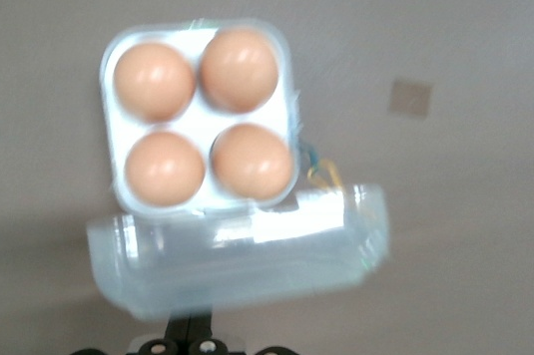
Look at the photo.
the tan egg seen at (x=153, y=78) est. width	0.039 m
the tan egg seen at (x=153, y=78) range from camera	0.183 m
